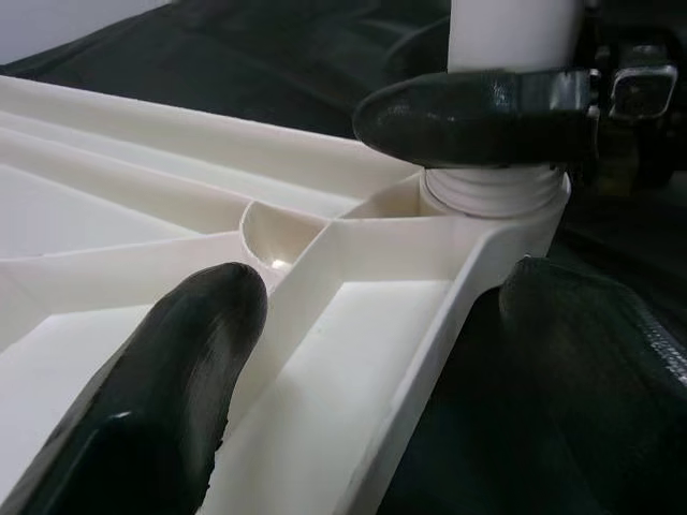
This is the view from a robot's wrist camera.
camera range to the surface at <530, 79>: 9.9 centimetres
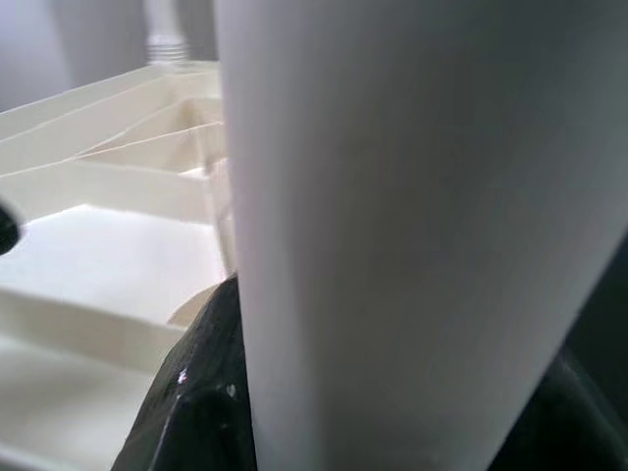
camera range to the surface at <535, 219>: 4.4 centimetres
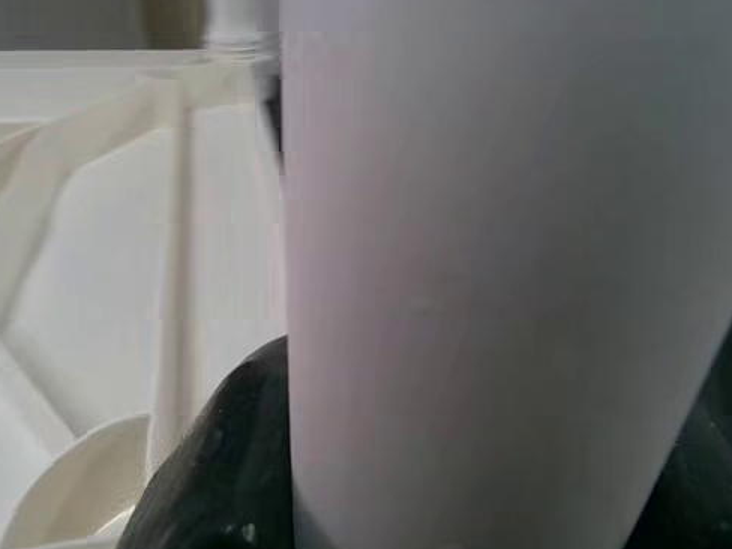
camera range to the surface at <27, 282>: 24.6 centimetres
